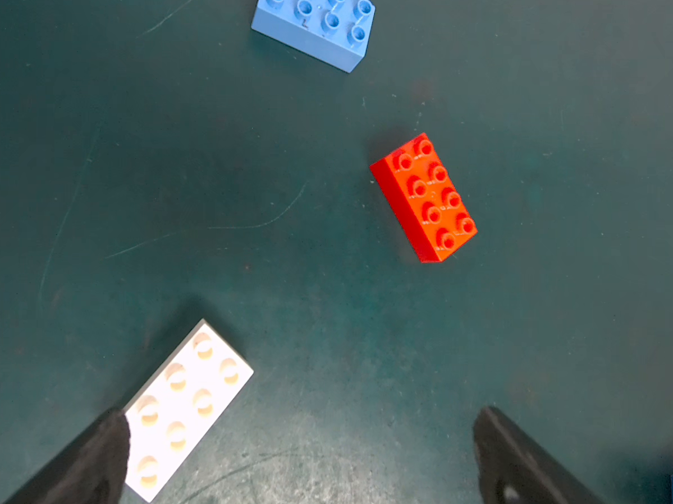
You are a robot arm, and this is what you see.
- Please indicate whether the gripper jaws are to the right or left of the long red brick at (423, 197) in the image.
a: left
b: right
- a
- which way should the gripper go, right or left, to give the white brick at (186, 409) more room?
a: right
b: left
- a
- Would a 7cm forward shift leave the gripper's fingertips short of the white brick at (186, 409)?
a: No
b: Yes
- a
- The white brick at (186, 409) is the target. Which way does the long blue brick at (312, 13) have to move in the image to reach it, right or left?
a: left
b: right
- a
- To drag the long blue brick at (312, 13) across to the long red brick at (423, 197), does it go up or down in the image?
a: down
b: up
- a
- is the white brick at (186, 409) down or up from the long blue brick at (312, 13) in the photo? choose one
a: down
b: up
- a
